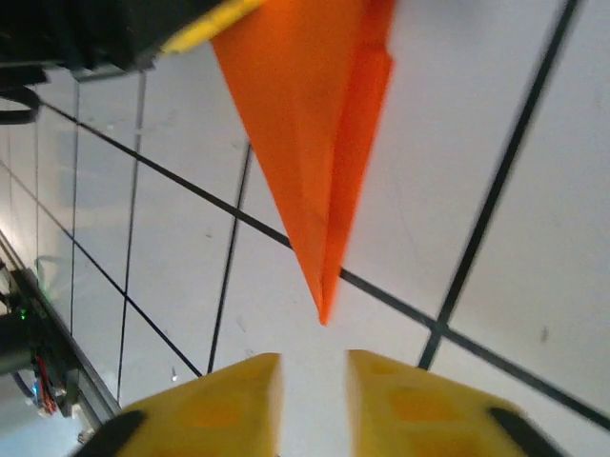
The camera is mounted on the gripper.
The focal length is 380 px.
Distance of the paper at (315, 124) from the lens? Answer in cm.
13.5 cm
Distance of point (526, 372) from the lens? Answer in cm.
10.1 cm
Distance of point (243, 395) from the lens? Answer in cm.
7.0 cm
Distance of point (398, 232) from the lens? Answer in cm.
12.2 cm
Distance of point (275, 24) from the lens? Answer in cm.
13.7 cm
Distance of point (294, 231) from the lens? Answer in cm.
14.9 cm
